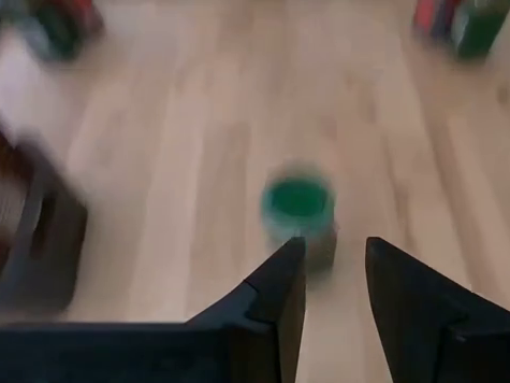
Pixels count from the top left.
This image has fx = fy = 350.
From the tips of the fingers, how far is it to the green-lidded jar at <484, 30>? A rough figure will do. 0.38 m.
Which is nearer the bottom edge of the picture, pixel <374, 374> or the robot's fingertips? Pixel <374, 374>.
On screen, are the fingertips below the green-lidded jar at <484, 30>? Yes.
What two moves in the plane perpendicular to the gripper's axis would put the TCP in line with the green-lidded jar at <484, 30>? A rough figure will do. Right by 0.19 m, up by 0.10 m.
